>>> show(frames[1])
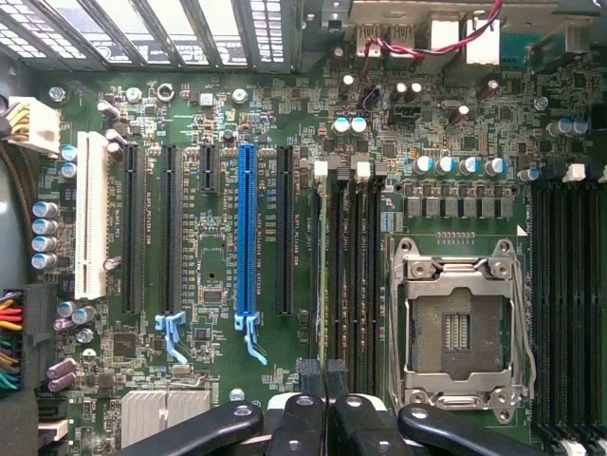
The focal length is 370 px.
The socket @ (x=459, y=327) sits two hundred seven millimetres from the camera.
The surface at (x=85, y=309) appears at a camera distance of one hundred ninety-eight millimetres.
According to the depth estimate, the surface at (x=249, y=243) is two hundred one millimetres from the camera.
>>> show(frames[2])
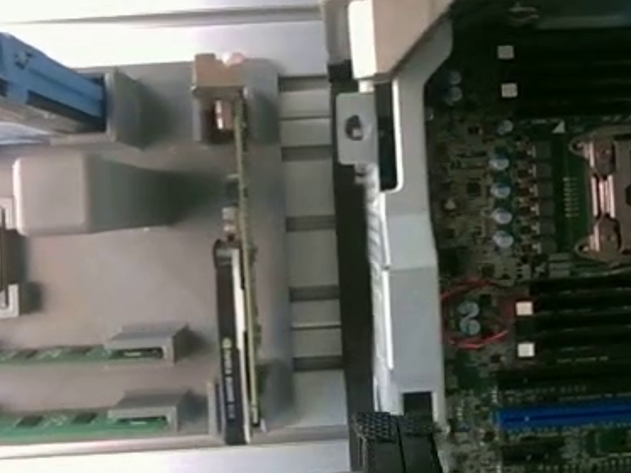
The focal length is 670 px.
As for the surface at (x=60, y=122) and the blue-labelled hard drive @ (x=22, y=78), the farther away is the surface at (x=60, y=122).
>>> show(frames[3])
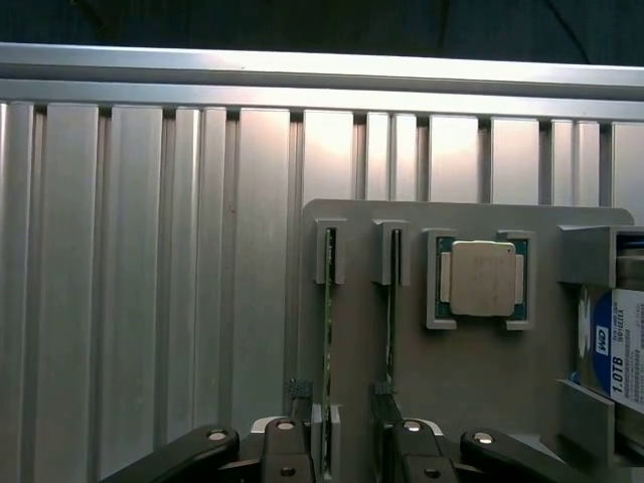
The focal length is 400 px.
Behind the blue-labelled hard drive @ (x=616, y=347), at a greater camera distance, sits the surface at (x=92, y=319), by thirty-four millimetres.
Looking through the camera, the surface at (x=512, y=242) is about two hundred thirty-two millimetres away.
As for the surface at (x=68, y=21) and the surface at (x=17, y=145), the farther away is the surface at (x=68, y=21).
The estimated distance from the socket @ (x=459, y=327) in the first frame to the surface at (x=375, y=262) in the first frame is sixty millimetres.
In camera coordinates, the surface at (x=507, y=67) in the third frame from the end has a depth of two hundred thirteen millimetres.
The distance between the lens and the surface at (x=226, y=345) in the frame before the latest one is three hundred five millimetres.
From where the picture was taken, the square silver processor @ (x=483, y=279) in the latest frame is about two hundred twenty-seven millimetres away.
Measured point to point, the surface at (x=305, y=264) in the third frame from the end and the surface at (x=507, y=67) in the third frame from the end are one hundred sixty-two millimetres apart.
